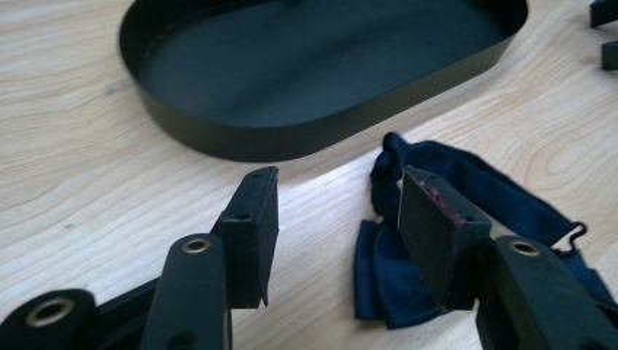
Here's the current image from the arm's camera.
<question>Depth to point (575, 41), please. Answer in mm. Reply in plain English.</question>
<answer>Depth: 272 mm.</answer>
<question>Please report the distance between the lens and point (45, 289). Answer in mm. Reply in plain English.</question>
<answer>That's 129 mm.</answer>
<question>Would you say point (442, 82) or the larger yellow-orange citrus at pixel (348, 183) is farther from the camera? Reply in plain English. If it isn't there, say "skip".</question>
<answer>skip</answer>
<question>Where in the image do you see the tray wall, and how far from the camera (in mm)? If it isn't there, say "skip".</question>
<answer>(292, 137), 157 mm</answer>
